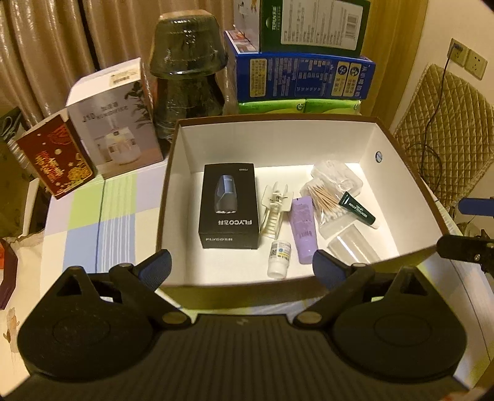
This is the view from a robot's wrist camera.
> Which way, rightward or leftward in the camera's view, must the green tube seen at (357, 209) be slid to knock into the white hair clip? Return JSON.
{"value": "leftward"}
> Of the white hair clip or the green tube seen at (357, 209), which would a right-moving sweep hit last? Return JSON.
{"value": "the green tube"}
